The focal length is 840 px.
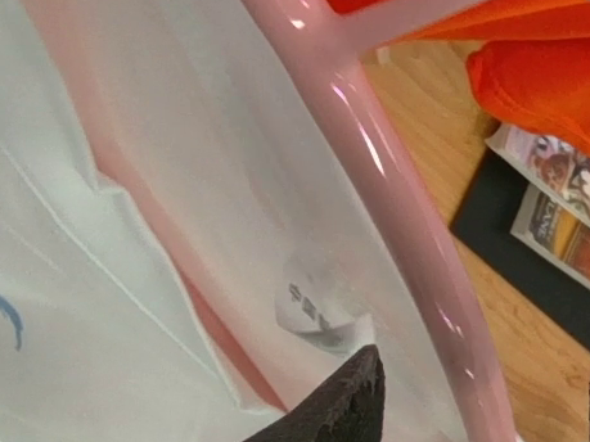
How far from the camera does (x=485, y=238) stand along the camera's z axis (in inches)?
27.72

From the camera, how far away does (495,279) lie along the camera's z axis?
0.718 metres

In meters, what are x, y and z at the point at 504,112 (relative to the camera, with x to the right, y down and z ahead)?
(0.115, -0.060, 0.449)

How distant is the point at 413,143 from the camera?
25.37 inches

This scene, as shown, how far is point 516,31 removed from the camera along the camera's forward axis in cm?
39.7

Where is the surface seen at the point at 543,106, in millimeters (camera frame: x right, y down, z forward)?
(131, -62, 430)

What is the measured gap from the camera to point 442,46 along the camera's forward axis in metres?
0.652

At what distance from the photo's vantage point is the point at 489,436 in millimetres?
161

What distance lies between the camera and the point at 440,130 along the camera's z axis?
2.166ft

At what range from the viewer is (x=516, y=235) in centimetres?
71.4

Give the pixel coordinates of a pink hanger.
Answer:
(390, 156)
